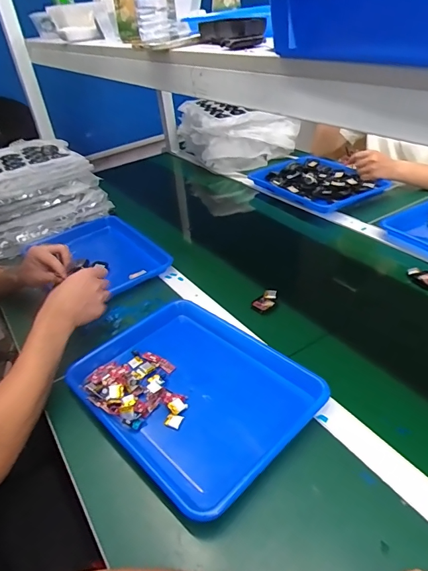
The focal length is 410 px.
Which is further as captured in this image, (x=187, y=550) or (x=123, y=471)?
(x=123, y=471)

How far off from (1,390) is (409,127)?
1.798ft

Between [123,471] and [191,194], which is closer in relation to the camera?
[123,471]

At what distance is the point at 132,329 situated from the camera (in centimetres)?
69.6

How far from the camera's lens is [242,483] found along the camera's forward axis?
45.9 centimetres

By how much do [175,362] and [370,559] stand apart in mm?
357

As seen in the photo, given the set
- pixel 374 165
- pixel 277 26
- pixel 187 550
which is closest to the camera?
pixel 277 26

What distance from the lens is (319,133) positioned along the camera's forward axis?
1277 millimetres

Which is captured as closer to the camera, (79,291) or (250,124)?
(79,291)

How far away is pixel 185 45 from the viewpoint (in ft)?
1.87

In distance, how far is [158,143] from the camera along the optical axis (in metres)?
2.07

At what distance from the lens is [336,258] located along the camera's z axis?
1.79m

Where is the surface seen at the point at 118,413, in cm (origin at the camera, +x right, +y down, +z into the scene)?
(-13.2, 17.6, 57.0)

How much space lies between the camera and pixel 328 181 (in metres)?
1.03

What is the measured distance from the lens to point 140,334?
699 mm

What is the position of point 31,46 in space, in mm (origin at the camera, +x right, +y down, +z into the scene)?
(-478, -625, 1078)

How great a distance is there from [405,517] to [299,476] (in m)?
0.12

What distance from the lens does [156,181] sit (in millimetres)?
1504

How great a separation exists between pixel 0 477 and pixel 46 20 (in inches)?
41.30

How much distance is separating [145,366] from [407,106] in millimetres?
487

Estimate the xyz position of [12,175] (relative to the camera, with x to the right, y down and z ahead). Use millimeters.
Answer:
(-462, -253, 943)

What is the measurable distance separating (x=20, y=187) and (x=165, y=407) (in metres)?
0.66

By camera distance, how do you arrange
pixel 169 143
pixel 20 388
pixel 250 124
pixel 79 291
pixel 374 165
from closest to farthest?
pixel 20 388 → pixel 79 291 → pixel 374 165 → pixel 250 124 → pixel 169 143
